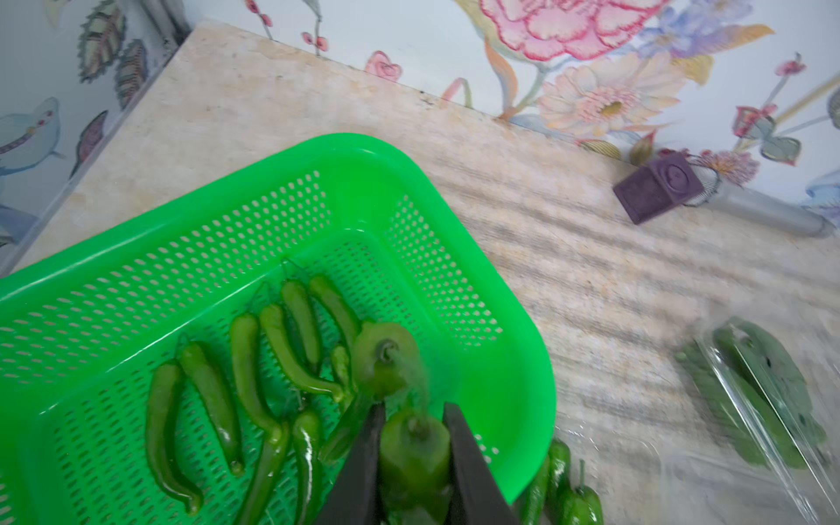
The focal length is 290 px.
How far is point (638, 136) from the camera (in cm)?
36.8
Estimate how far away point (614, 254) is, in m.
0.355
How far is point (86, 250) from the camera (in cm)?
17.8
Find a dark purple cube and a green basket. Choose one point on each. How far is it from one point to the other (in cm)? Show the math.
Dark purple cube: at (663, 183), depth ≈ 33.4 cm
Green basket: at (337, 208), depth ≈ 27.9 cm
Difference in the image plane ≈ 35.8 cm
Depth difference = 33.4 - 27.9 = 5.5 cm
Distance = sqrt(difference in the image plane^2 + depth difference^2) = sqrt(35.8^2 + 5.5^2) = 36.2 cm
